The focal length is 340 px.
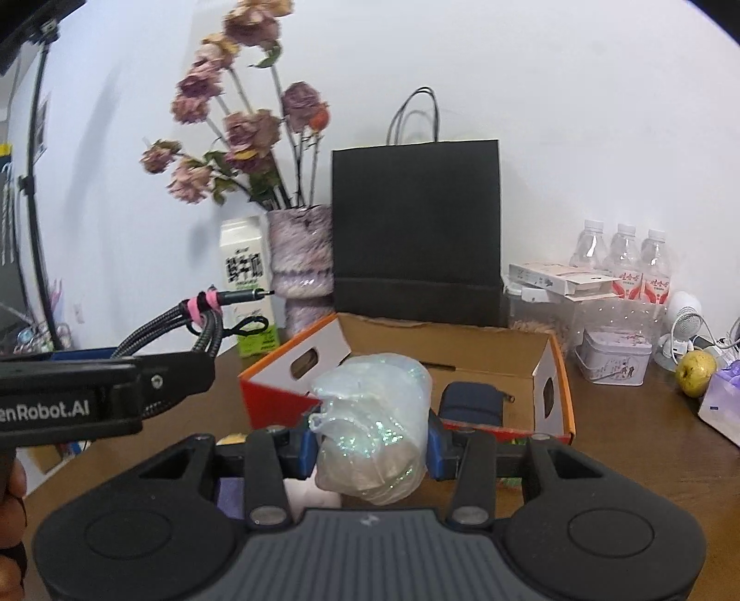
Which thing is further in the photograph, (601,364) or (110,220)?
(110,220)

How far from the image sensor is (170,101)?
2.054 ft

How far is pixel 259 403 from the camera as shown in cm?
34.3

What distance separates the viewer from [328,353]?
1.634 feet

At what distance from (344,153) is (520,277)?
0.32 metres

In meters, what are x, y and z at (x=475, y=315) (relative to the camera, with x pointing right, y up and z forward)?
(0.145, 0.026, 0.465)

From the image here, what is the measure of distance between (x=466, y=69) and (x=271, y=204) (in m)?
0.41

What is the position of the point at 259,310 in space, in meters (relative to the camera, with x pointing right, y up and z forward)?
(-0.186, 0.039, 0.551)

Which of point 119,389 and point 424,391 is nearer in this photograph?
point 119,389

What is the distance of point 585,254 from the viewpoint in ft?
1.49

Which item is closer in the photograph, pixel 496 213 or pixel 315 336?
pixel 496 213

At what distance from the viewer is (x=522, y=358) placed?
0.44 metres

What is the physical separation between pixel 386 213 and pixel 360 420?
0.41 meters

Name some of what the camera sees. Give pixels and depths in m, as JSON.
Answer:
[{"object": "open box", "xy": [552, 366], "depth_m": 0.361}]

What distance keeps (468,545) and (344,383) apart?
8.2 centimetres

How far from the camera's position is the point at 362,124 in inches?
20.78

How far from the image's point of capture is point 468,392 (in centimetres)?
37.7

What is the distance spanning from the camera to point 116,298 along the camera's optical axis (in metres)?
0.95
